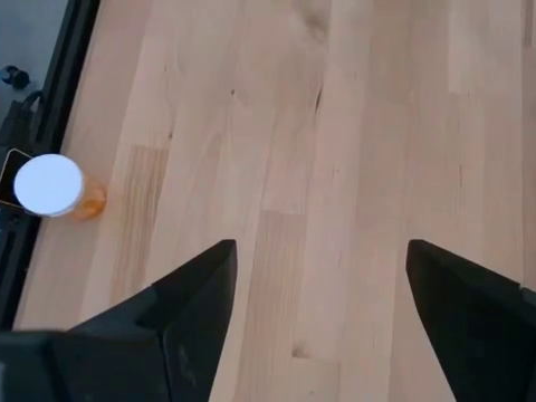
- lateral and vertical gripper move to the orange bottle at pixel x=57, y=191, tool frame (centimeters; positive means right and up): (-18, -3)
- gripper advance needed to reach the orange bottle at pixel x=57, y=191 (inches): 6
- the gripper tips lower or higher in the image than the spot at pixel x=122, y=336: higher
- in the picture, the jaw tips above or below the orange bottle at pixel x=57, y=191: below
